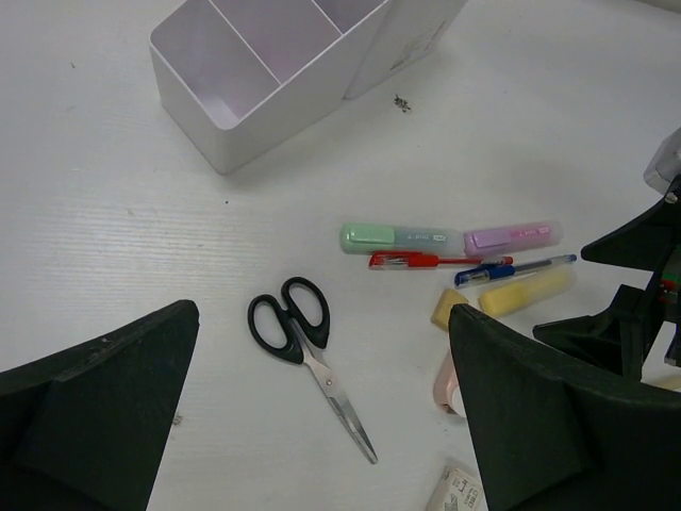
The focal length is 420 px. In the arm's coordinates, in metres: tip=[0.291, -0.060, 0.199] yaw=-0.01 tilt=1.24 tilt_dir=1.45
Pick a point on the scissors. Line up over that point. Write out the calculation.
Scissors: at (305, 340)
Where the gripper would land: (257, 361)
Error right in the picture ≈ 0.035 m
Error up in the picture ≈ 0.017 m
Picture right, in the arm's axes = (cos(yaw), sin(yaw)) = (cos(-0.01), sin(-0.01)) = (1.000, -0.010)
Picture up, in the arm's axes = (-sin(yaw), cos(yaw)) = (0.010, 1.000)
Move = error right · picture right + error up · picture up = 0.035 · (1.000, -0.010) + 0.017 · (0.010, 1.000) = (0.035, 0.017) m
Goal = tip + move = (0.291, -0.060) + (0.035, 0.017) = (0.326, -0.043) m
Distance to move = √(0.035² + 0.017²) = 0.039 m
Lined up before moving (within 0.02 m)? 0.039 ≥ 0.02, so no
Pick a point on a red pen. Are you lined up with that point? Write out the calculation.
Red pen: at (388, 260)
Where the gripper would land: (257, 361)
Error right in the picture ≈ 0.106 m
Error up in the picture ≈ 0.089 m
Picture right, in the arm's axes = (cos(yaw), sin(yaw)) = (cos(-0.01), sin(-0.01)) = (1.000, -0.010)
Picture up, in the arm's axes = (-sin(yaw), cos(yaw)) = (0.010, 1.000)
Move = error right · picture right + error up · picture up = 0.106 · (1.000, -0.010) + 0.089 · (0.010, 1.000) = (0.107, 0.088) m
Goal = tip + move = (0.291, -0.060) + (0.107, 0.088) = (0.398, 0.028) m
Distance to move = √(0.107² + 0.088²) = 0.139 m
Lined up (within 0.02 m)? 0.139 ≥ 0.02, so no
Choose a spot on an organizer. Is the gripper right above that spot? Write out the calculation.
Organizer: at (249, 69)
Where the gripper would land: (257, 361)
Error right in the picture ≈ -0.030 m
Error up in the picture ≈ 0.199 m
Picture right, in the arm's axes = (cos(yaw), sin(yaw)) = (cos(-0.01), sin(-0.01)) = (1.000, -0.010)
Picture up, in the arm's axes = (-sin(yaw), cos(yaw)) = (0.010, 1.000)
Move = error right · picture right + error up · picture up = -0.030 · (1.000, -0.010) + 0.199 · (0.010, 1.000) = (-0.028, 0.199) m
Goal = tip + move = (0.291, -0.060) + (-0.028, 0.199) = (0.263, 0.139) m
Distance to move = √((-0.028)² + 0.199²) = 0.201 m
Lined up (within 0.02 m)? 0.201 ≥ 0.02, so no
